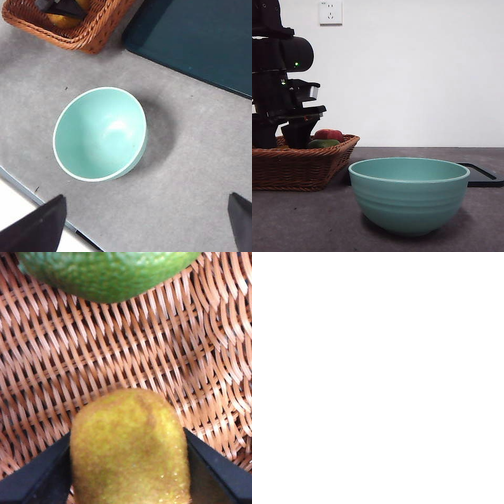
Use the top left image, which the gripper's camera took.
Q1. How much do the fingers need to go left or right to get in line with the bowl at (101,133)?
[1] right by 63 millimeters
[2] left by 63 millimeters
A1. 2

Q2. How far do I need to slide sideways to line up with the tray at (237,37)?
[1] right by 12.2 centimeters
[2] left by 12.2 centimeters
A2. 1

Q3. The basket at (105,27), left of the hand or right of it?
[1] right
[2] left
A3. 2

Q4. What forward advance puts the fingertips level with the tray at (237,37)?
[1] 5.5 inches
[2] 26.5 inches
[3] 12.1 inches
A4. 3

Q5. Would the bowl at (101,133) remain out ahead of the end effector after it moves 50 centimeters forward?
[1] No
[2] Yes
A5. 1

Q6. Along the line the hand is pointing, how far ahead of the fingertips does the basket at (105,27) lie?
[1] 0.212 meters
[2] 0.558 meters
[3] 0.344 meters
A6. 3

